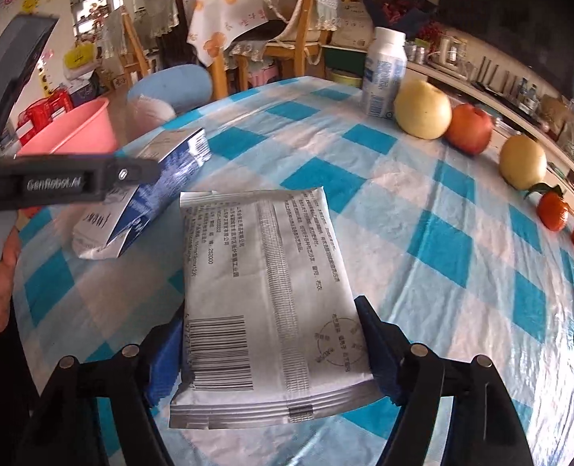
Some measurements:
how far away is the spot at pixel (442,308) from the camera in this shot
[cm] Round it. 13 cm
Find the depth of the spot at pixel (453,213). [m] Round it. 0.19 m
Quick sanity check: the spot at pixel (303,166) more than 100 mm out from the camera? yes
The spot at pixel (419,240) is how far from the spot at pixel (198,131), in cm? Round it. 20 cm
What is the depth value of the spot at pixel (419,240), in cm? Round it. 16 cm
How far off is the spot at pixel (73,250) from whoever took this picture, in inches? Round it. 6 in
